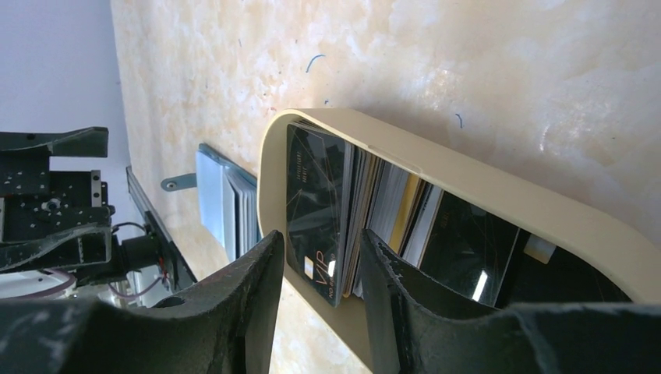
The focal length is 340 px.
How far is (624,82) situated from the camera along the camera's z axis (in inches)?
3.96

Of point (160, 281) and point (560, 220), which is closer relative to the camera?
point (560, 220)

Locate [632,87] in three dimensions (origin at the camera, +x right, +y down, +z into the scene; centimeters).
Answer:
(9.0, -3.0, 10.0)

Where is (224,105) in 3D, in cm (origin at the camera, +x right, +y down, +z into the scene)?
(-10.3, -8.1, 32.5)

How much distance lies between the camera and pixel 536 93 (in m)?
0.12

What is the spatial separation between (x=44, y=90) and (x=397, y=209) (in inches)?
34.04

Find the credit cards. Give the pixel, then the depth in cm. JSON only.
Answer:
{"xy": [316, 202], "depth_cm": 16.7}

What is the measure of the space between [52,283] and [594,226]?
0.69 metres

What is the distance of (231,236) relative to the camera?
1.066ft

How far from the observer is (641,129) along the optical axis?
0.327ft

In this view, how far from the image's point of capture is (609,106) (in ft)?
0.34

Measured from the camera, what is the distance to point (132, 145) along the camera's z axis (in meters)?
0.75

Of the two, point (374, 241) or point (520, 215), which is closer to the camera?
point (520, 215)

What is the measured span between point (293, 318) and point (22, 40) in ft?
2.54

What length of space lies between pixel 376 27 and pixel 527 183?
4.17 inches

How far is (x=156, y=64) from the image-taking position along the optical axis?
1.599 feet

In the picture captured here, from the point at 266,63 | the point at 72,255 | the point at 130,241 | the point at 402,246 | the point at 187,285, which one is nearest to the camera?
the point at 402,246

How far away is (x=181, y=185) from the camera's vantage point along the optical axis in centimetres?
41.0
